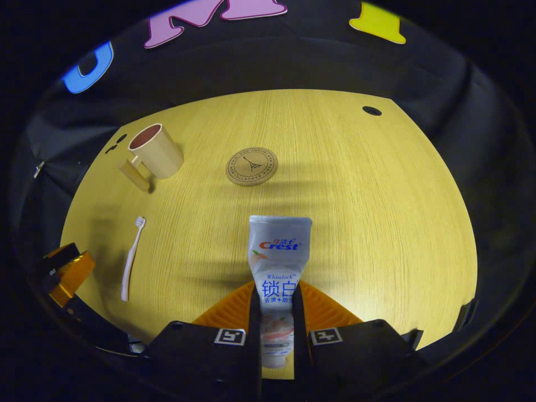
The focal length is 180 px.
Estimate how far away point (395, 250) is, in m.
0.212
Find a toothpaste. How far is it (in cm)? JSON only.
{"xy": [278, 251], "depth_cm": 13.1}
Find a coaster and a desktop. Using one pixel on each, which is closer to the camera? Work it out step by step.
Coaster: pixel (252, 166), depth ≈ 30.0 cm
Desktop: pixel (363, 223), depth ≈ 23.7 cm
Compare the depths: 23.7 < 30.0
Answer: desktop
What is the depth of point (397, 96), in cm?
38.9
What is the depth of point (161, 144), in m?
0.255
